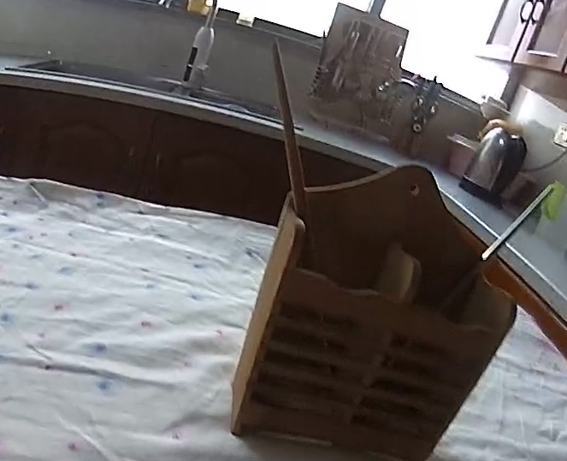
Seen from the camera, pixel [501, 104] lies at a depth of 82.2 inches.
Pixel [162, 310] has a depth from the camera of 16.7 inches.
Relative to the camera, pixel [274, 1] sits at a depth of 74.2 inches.
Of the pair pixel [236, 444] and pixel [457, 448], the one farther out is pixel [457, 448].
